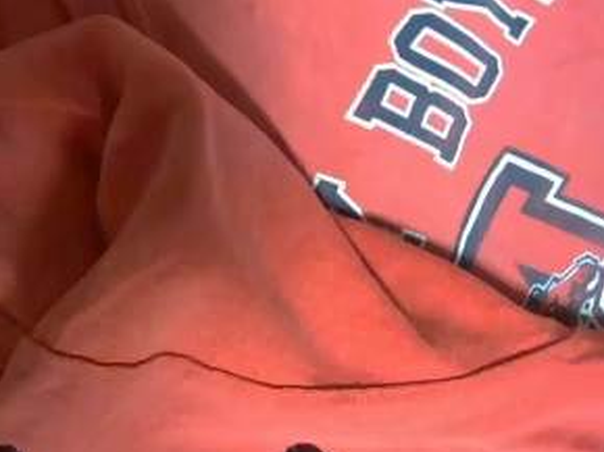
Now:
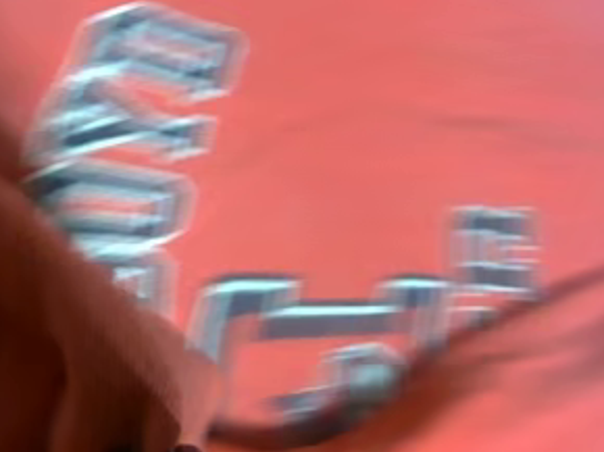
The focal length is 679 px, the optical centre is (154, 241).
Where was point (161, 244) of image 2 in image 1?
[467, 103]
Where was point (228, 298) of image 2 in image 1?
[508, 167]
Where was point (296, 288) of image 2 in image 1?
[564, 182]
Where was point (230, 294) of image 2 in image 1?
[510, 165]
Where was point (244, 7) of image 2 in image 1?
out of view
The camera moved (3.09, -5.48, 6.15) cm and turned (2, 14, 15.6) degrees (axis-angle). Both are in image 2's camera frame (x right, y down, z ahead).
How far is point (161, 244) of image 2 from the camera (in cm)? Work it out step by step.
Match in image 1: (467, 103)
Lens distortion: small
Corrected for the turn = (467, 103) rotated by (-2, -14, -15.6) degrees = (243, 85)
Parallax in y = 85 - 244 = -159 px
Pixels from centre = 85 - 241 = -156 px
Depth = (focal length × move down - pixels from centre × move ahead) / parallax = (679 × (-5.48) - (-156) × 6.15) / (-159) = (-3720.92 - (-959.4)) / (-159) = -2761.52 / (-159) = 17.4 cm
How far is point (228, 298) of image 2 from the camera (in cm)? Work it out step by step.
Match in image 1: (508, 167)
Lens distortion: small
Corrected for the turn = (508, 167) rotated by (-2, -14, -15.6) degrees = (292, 133)
Parallax in y = 133 - 298 = -165 px
Pixels from centre = 133 - 241 = -108 px
Depth = (focal length × move down - pixels from centre × move ahead) / parallax = (679 × (-5.48) - (-108) × 6.15) / (-165) = (-3720.92 - (-664.2)) / (-165) = -3056.72 / (-165) = 18.5 cm
